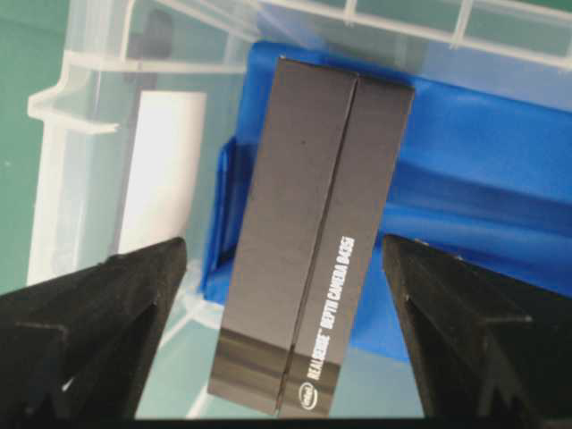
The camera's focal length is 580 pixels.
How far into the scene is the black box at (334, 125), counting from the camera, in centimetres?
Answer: 21.0 centimetres
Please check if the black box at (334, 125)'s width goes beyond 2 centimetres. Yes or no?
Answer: Yes
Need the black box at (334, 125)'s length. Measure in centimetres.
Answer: 13.9 centimetres
